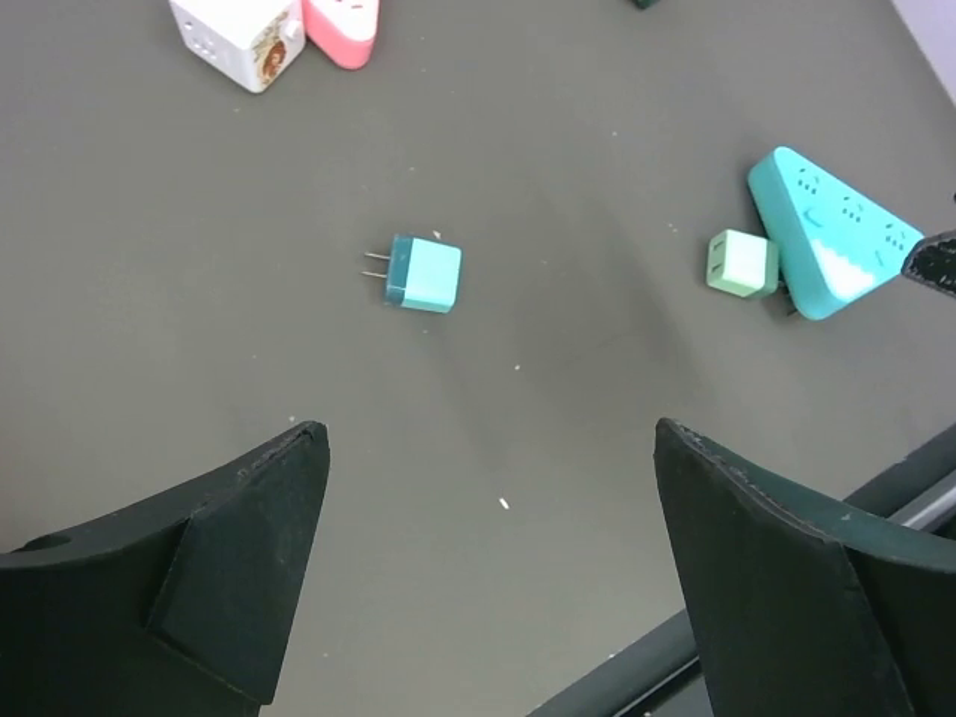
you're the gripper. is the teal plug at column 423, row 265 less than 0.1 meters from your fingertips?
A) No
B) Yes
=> A
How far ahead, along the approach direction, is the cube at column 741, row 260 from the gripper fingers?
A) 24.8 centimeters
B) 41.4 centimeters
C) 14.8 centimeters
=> A
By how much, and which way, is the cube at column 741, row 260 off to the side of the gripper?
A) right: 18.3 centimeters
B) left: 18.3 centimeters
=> A
